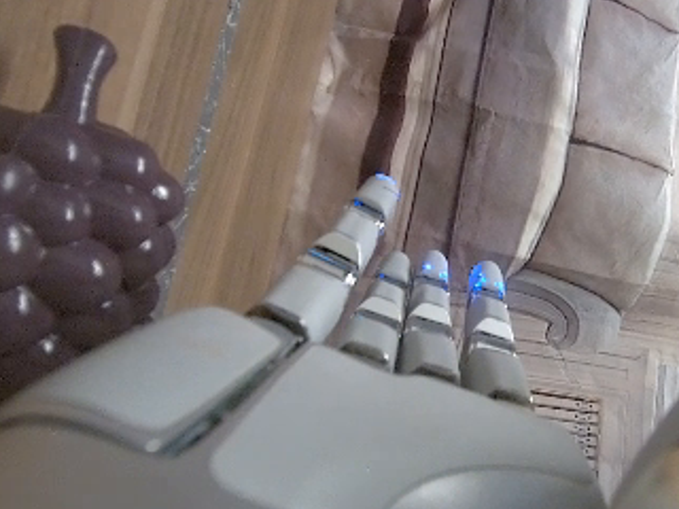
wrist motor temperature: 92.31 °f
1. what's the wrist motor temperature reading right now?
the wrist motor temperature is 92.31 °f.
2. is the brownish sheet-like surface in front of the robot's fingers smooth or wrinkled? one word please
wrinkled
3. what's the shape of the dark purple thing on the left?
like a bunch of grapes
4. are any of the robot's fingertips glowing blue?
yes, some are
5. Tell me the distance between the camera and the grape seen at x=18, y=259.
About 5.8 inches.
